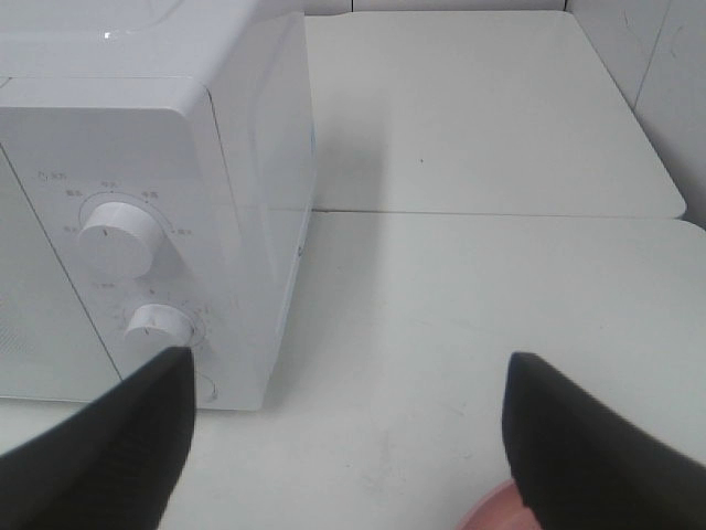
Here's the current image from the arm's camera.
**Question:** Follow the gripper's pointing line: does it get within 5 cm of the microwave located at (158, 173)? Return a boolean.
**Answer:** false

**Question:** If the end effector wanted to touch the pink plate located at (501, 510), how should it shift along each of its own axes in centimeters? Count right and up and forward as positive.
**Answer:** [9.3, -19.8, 15.3]

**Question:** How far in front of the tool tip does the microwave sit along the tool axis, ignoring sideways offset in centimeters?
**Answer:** 15.8

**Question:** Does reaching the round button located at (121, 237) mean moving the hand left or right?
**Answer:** left

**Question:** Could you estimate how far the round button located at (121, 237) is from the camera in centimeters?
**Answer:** 26.9

